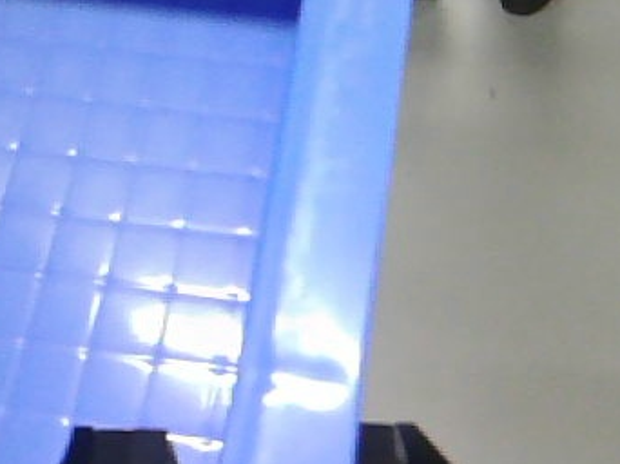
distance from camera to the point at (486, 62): 157.0 cm
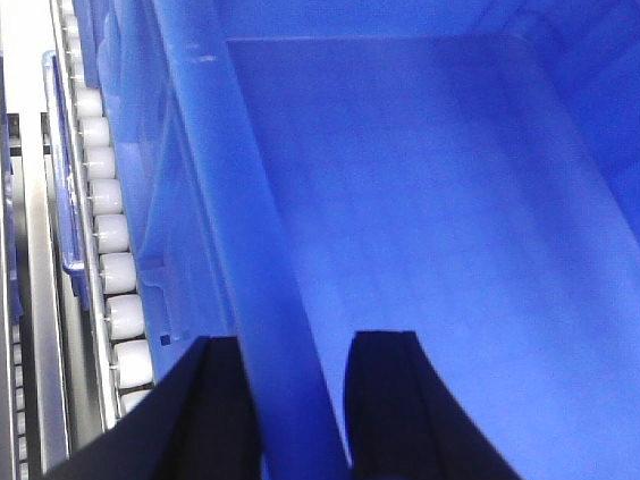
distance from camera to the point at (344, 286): 29.6 cm
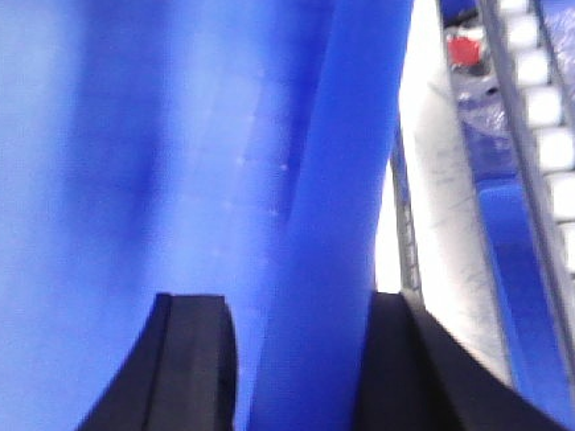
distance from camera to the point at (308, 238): 10.6 cm
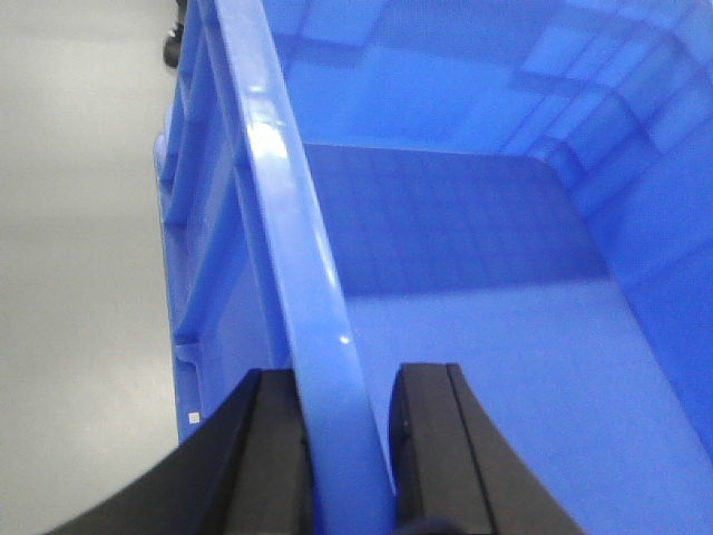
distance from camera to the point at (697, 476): 33.4 cm
